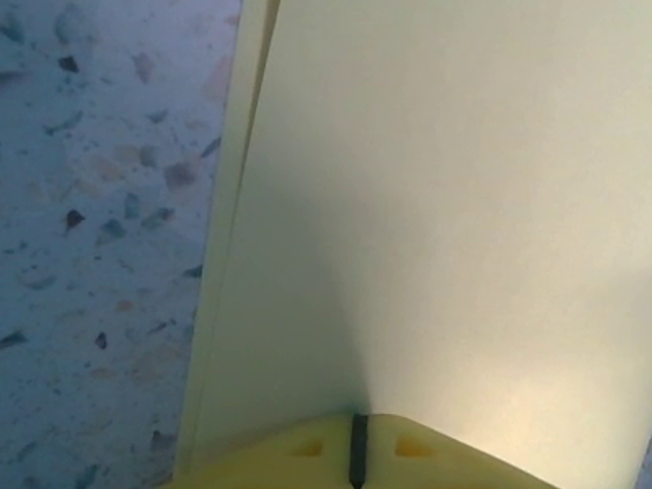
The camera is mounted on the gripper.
**between the point at <576, 183> and the point at <352, 462> which is further from camera**
Probably the point at <576, 183>.

**Measure the sheet located at <496, 154> to the point at <462, 411>, straight line.**
The distance is about 4.3 centimeters.

**Tell me the distance from the camera to the sheet located at <496, 154>.**
9.1 centimeters.

